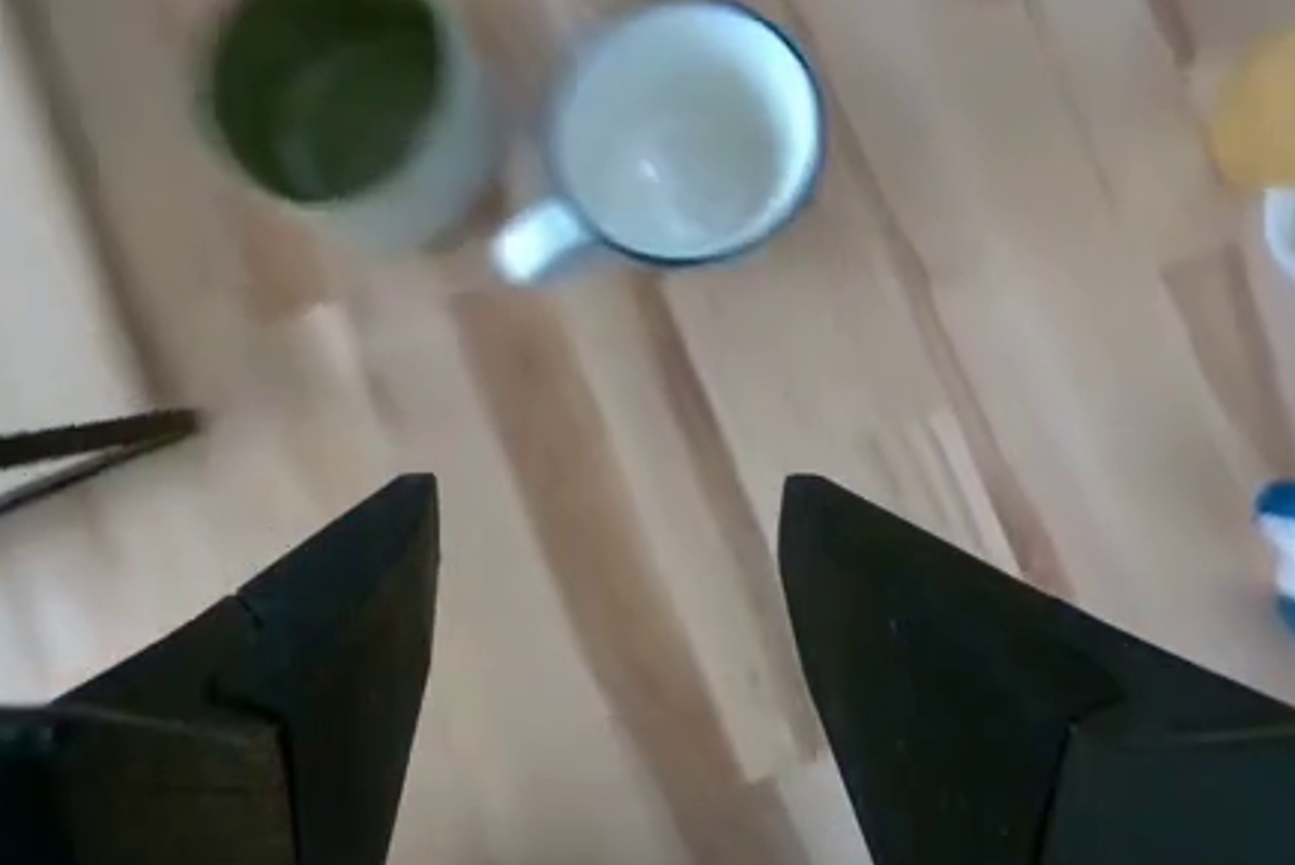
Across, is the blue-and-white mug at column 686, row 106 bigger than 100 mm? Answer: No
